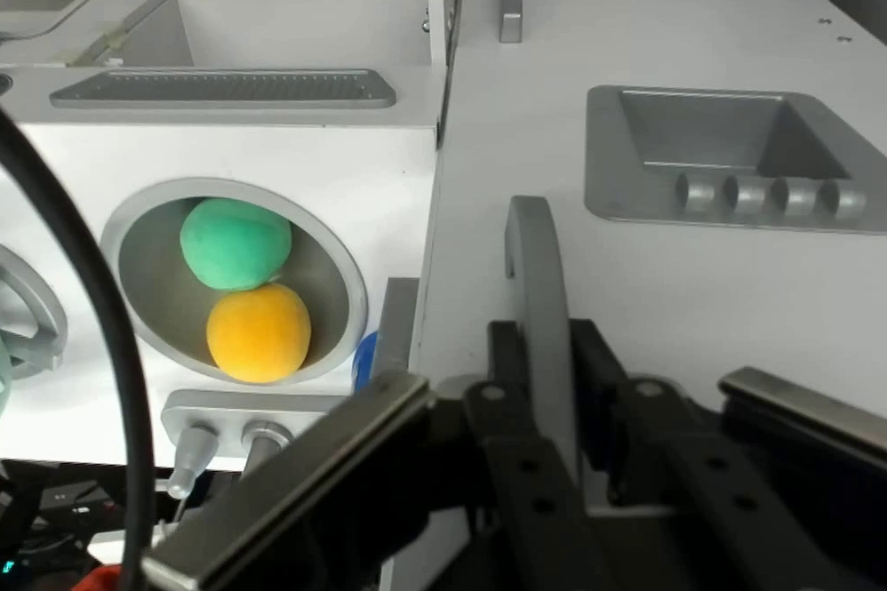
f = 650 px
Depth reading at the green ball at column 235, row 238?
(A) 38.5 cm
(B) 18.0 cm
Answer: (A)
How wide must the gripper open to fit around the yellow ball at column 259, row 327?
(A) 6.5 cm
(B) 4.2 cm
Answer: (A)
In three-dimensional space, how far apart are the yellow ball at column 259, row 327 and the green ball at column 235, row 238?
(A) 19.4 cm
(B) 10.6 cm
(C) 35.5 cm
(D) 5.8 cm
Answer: (D)
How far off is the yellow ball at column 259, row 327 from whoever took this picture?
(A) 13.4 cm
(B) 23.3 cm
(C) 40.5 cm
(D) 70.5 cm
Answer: (C)
